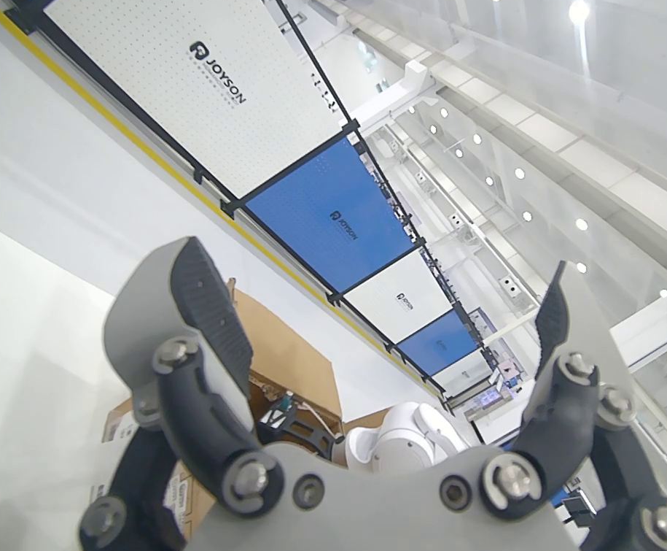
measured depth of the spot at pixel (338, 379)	285.2 centimeters
